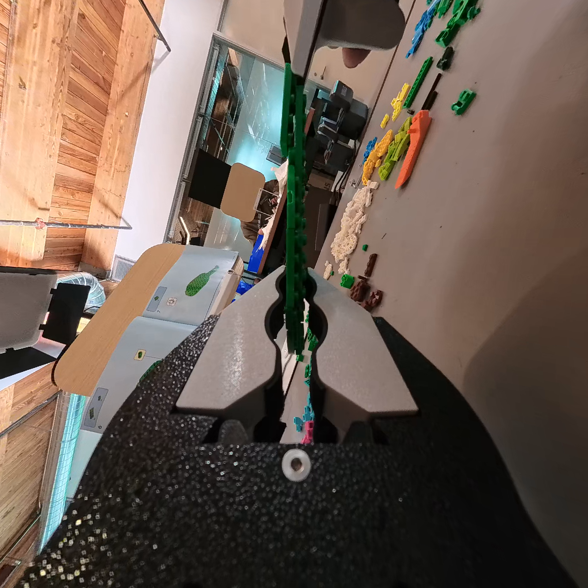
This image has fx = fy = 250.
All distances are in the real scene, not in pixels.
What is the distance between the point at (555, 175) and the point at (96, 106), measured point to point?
4.59 meters
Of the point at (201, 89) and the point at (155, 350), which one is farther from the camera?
the point at (201, 89)
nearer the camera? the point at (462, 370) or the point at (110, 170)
the point at (462, 370)
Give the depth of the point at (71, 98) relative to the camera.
2.76 meters
